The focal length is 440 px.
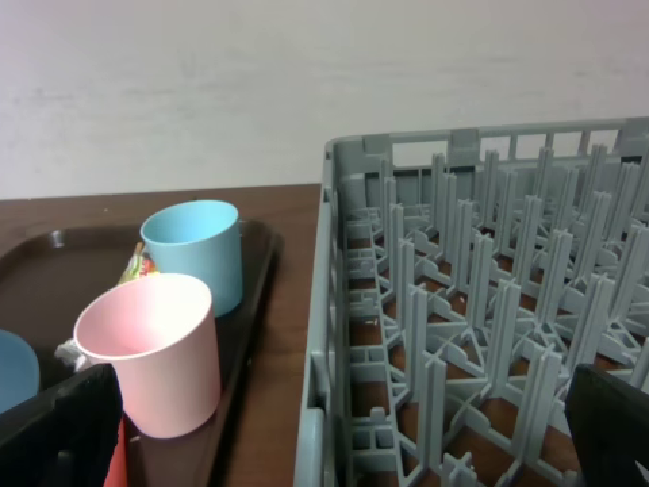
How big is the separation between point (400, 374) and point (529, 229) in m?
0.163

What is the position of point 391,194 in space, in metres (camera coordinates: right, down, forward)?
(0.073, -0.053, 0.472)

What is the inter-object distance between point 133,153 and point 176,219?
306 millimetres

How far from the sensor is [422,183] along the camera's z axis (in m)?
0.494

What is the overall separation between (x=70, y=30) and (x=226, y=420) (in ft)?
1.732

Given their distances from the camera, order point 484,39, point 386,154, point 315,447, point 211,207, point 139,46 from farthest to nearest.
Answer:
point 139,46 → point 484,39 → point 386,154 → point 211,207 → point 315,447

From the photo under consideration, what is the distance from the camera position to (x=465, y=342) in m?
0.314

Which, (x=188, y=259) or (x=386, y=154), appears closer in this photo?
(x=188, y=259)

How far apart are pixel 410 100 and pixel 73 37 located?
1.411 feet

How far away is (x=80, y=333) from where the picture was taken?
249mm

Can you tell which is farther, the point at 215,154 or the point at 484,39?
the point at 215,154

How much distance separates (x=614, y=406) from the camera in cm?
7.3

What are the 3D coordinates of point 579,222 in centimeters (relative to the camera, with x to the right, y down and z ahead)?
(24.8, -2.0, 41.3)

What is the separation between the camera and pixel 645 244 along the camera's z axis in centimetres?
28.2

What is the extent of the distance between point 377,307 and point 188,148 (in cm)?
39.4

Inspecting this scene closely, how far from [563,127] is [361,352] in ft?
1.086

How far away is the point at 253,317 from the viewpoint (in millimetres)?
376

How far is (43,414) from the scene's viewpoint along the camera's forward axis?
0.239 ft

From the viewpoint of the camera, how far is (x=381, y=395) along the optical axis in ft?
0.939

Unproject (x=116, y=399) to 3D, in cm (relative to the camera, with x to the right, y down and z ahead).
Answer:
(-4.4, 3.3, 9.5)

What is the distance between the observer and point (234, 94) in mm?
575

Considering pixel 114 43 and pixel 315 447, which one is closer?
pixel 315 447

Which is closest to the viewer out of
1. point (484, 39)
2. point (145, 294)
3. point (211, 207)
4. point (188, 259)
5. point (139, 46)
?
point (145, 294)
